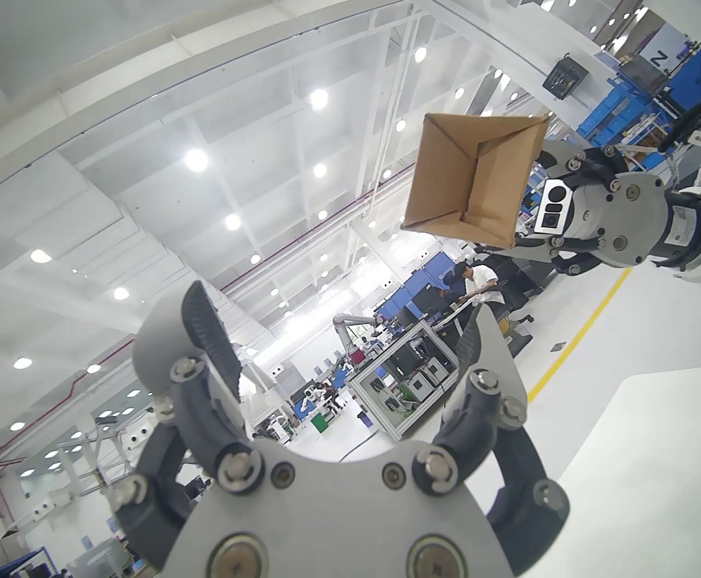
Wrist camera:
Can you tell how far point [336, 288] is from the camera (feet)? -> 25.6 feet.
distance from camera to point [298, 298] (feet)? -> 25.7 feet.
How much more distant from the viewpoint is point [278, 179] than point [192, 397] (feet)? -> 15.4 feet.
Which sits closer to the camera, point [573, 73] or point [308, 294], in this frame? -> Point [573, 73].
How far away from the viewer does point [246, 121] sit (feet)? -> 11.3 feet.
